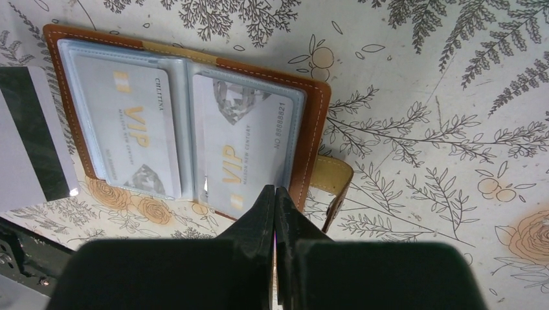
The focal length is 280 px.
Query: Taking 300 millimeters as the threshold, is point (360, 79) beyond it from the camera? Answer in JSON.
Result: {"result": false}
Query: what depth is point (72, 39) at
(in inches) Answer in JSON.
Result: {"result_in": 5.8}
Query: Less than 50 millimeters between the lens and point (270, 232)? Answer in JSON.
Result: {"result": false}
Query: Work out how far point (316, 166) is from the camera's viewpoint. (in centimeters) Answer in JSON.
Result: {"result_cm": 15.0}
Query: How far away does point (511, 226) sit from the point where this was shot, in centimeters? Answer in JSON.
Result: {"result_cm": 14.8}
